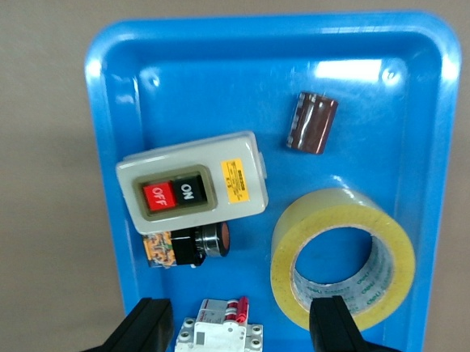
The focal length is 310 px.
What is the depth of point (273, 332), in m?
0.310
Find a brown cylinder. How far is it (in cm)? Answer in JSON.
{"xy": [315, 112], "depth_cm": 22.5}
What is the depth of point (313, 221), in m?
0.225
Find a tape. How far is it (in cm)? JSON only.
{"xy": [374, 291], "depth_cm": 25.3}
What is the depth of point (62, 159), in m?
0.265
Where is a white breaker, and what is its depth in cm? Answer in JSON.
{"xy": [220, 346], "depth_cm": 27.2}
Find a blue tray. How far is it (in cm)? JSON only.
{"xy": [170, 82], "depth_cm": 24.5}
